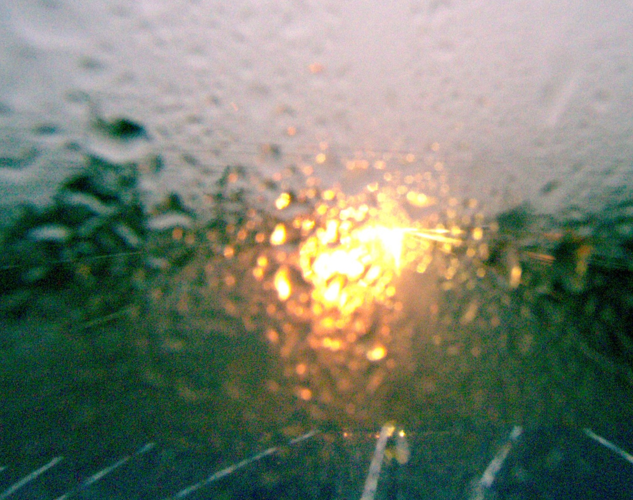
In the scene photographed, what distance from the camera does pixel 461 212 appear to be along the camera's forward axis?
11.6 feet

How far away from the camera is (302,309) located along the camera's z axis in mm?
8191

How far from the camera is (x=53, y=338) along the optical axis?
24.2 ft

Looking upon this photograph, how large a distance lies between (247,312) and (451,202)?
5.68 meters

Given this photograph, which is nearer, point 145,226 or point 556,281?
point 556,281

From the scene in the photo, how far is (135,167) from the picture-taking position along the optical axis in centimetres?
2066

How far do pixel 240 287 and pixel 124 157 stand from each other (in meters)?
12.5

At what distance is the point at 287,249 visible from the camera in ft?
97.4

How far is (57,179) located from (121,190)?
239 centimetres

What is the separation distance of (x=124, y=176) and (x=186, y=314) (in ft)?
45.2

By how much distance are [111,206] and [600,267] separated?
63.4 ft

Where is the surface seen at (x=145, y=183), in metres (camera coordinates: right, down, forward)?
(-8.03, -3.28, 20.84)

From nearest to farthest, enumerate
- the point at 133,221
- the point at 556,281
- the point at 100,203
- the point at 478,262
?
the point at 556,281, the point at 478,262, the point at 100,203, the point at 133,221

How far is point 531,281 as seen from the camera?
358 inches

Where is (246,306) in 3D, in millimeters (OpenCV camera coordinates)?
(-1386, 1196, 8846)

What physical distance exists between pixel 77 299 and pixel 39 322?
9.36ft

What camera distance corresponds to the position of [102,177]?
763 inches

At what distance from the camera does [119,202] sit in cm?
2066

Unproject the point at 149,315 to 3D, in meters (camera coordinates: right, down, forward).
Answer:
(-3.20, 1.27, 8.65)

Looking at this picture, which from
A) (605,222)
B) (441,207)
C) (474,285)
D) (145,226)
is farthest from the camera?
(605,222)

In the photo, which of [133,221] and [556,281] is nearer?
[556,281]

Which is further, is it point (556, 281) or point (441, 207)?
point (556, 281)

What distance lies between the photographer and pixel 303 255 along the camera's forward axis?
77.3 feet
